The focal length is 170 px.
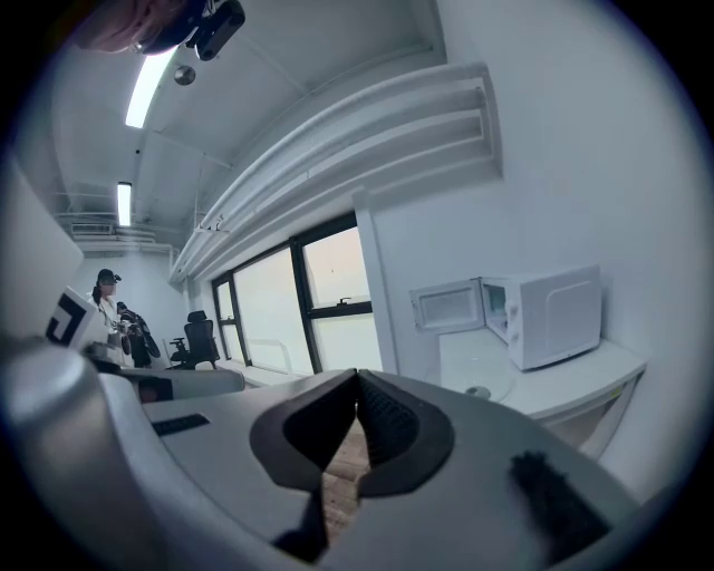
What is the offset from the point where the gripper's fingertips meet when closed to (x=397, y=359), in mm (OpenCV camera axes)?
(282, 462, 1021)

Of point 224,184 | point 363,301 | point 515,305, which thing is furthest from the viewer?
point 224,184

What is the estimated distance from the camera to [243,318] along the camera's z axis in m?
2.448

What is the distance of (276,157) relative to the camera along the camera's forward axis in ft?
2.869

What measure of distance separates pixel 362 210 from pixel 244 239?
61.99 inches

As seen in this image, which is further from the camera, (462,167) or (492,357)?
(462,167)

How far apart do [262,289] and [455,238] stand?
2298 mm

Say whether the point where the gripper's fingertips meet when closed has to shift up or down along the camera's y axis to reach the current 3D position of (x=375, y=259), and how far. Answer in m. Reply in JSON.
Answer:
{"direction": "up", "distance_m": 0.242}

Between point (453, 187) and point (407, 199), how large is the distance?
31.1cm

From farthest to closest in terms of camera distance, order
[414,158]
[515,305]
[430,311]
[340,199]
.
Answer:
1. [340,199]
2. [414,158]
3. [430,311]
4. [515,305]

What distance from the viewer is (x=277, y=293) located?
2008mm

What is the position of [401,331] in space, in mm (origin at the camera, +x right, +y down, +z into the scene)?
(286, 303, 1107)

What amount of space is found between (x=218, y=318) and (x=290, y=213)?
120.15 inches

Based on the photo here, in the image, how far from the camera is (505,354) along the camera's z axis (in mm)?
433

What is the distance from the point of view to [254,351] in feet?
7.869

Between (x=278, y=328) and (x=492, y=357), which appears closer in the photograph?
(x=492, y=357)

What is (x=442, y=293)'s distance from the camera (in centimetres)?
77.0

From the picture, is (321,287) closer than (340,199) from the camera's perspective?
No

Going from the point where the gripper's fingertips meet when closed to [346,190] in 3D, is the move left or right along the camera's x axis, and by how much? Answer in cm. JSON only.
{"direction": "left", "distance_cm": 9.0}

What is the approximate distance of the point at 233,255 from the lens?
6.521ft

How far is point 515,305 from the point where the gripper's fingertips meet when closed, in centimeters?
45.7

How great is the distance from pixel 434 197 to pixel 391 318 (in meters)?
0.855

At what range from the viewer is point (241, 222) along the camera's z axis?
1582 mm

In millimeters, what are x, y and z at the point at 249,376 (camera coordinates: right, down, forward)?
(-1603, 1304, 2041)

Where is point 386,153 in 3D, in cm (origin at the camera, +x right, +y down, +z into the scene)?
(20.3, -98.8, 104.1)

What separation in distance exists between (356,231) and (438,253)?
80.0cm

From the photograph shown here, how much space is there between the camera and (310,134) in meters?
0.766
